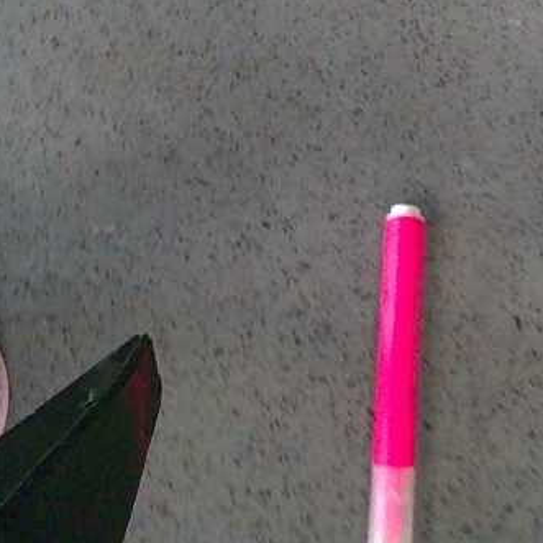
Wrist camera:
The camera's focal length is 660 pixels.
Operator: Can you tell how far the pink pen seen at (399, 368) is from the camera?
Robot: Around 0.235 metres.
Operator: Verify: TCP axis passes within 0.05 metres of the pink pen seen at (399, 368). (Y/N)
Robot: N
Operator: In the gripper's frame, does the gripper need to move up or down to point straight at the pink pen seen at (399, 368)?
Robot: Down.
